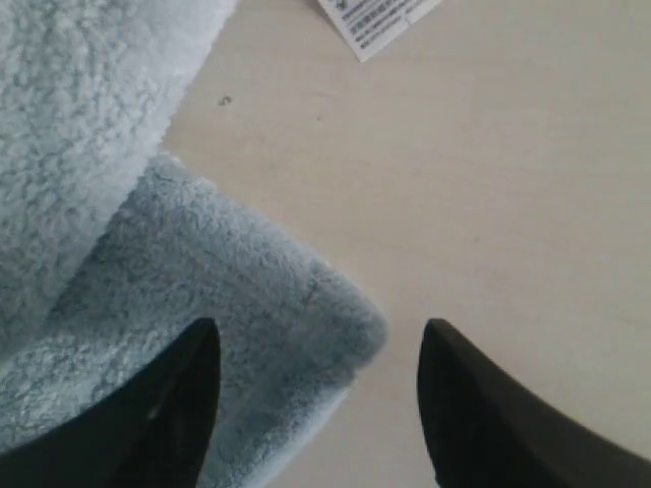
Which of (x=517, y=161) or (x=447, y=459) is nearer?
(x=447, y=459)

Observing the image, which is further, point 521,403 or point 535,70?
point 535,70

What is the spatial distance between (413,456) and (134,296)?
0.289ft

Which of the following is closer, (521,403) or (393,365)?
(521,403)

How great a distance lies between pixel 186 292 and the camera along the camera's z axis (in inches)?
5.32

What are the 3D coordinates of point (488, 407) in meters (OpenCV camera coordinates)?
(0.026, 0.029, 0.081)

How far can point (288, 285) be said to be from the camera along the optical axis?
0.13 m

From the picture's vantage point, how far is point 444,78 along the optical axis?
124mm

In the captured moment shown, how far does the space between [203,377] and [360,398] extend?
5.2cm

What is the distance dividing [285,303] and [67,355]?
0.06 metres

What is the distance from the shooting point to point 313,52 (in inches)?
4.90

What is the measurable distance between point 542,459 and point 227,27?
111 mm

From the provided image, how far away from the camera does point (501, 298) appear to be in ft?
0.43

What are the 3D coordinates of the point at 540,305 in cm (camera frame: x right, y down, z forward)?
(5.6, 2.1, 13.1)

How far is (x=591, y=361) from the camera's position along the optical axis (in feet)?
0.44

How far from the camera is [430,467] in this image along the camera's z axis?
5.50 inches

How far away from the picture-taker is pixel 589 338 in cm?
13.2

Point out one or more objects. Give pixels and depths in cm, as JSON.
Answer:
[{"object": "white tag", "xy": [380, 21], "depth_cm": 12.3}]
